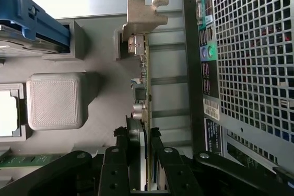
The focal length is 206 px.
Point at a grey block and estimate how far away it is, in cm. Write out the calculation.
Pixel: (56, 99)
Edge pixels: (61, 72), (63, 129)
Apparent span = √((63 - 61)² + (129 - 72)²) = 57 px
Physical span ≈ 2.8 cm
Depth = focal length × physical span / apparent span = 206 × 2.8 / 57 = 10.1 cm
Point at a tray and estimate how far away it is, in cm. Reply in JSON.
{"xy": [98, 118], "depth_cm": 24.5}
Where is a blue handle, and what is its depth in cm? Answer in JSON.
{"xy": [12, 13], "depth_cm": 9.4}
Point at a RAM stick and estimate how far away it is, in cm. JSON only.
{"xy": [17, 160], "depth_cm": 22.6}
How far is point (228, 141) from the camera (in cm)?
22.2
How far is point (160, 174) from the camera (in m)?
0.10
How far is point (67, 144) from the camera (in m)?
0.24
